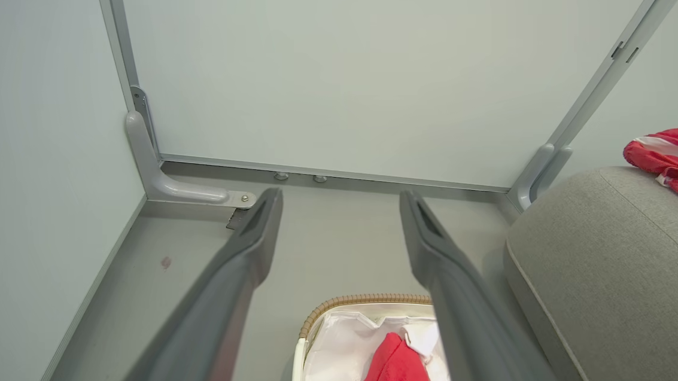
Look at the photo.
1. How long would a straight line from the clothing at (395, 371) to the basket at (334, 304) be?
11.3 cm.
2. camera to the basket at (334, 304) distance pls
40.2 cm.
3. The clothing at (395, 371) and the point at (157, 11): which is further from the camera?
The point at (157, 11).
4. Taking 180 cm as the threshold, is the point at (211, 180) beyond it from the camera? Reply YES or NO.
NO.
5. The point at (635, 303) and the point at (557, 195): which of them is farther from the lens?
The point at (557, 195).
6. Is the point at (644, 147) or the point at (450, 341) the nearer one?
The point at (450, 341).
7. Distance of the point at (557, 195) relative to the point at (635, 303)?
20.4 cm.
